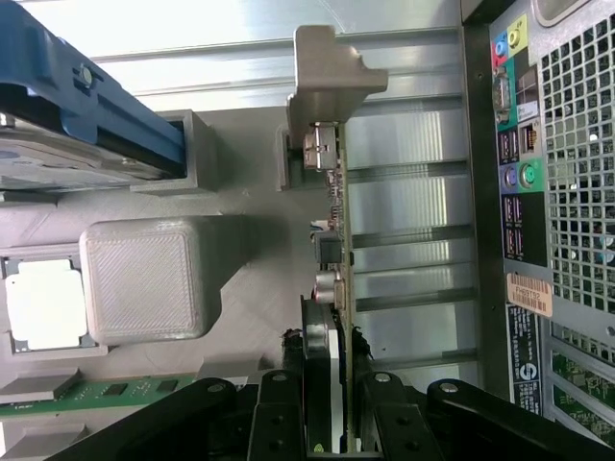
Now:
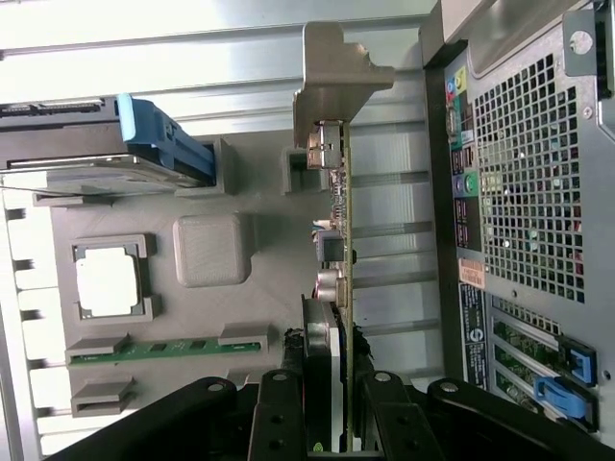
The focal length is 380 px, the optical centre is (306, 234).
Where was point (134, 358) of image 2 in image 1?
[80, 407]
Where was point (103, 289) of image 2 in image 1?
[42, 314]
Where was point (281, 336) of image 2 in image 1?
hidden
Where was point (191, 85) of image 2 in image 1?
[160, 50]
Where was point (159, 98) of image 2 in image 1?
[118, 66]
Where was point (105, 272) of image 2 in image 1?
[44, 292]
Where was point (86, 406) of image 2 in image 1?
out of view
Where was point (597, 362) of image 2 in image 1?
out of view
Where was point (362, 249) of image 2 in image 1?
[378, 260]
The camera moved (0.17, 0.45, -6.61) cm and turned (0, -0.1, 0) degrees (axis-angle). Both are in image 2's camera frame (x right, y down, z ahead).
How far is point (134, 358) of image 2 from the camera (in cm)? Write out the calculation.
Match in image 1: (80, 407)
Lens distortion: small
With the camera's turn undone = (80, 407) rotated by (0, 0.1, 0) degrees = (81, 407)
Shift in x = 81 - 134 = -53 px
Pixels from centre = 81 - 306 = -225 px
Depth = (focal length * move right - pixels from centre * move ahead) / shift = (380 * 0.17 - (-225) * (-6.61)) / (-53) = (64.6 - 1487.25) / (-53) = -1422.65 / (-53) = 26.8 cm
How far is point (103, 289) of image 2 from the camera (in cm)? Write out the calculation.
Match in image 1: (42, 314)
Lens distortion: small
With the camera's turn undone = (42, 314) rotated by (0, 0.1, 0) degrees = (43, 314)
Shift in x = 43 - 103 = -60 px
Pixels from centre = 43 - 306 = -263 px
Depth = (focal length * move right - pixels from centre * move ahead) / shift = (380 * 0.17 - (-263) * (-6.61)) / (-60) = (64.6 - 1738.43) / (-60) = -1673.83 / (-60) = 27.9 cm
